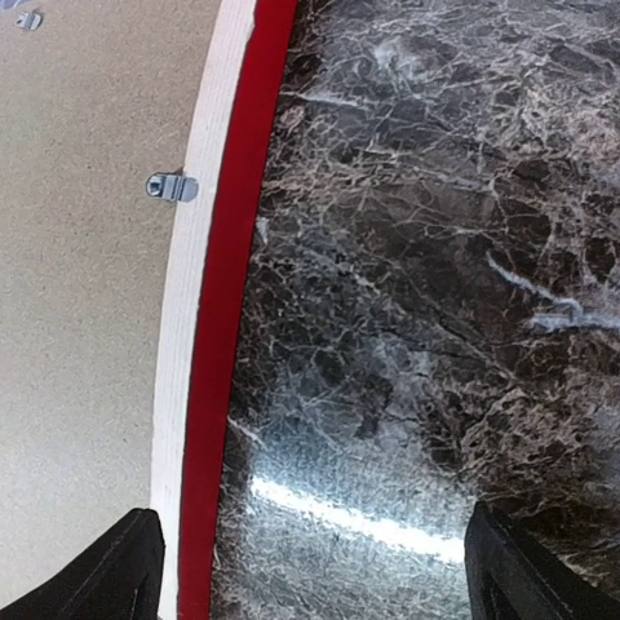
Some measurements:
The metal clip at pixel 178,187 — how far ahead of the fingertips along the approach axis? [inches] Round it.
3 in
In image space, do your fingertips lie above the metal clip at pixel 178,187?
no
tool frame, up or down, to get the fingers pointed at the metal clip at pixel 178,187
up
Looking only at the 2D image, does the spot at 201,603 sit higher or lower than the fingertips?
lower
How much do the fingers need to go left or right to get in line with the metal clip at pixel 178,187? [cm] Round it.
4 cm left
